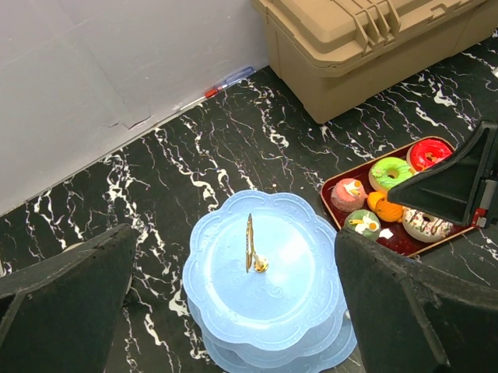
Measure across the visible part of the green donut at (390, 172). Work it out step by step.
True size: about 6.8 cm
Opposite edges: (370, 183), (406, 161)
Apparent size = sqrt((406 - 370)^2 + (183 - 161)^2) = 42 px
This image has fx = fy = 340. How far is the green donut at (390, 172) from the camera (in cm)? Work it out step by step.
Distance = focal length * true size / apparent size = 340 * 6.8 / 42 = 55.0 cm
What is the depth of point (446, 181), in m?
0.33
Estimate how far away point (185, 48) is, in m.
0.64
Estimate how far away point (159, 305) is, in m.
0.54
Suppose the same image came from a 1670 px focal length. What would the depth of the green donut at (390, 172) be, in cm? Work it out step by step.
Distance = focal length * true size / apparent size = 1670 * 6.8 / 42 = 270.4 cm
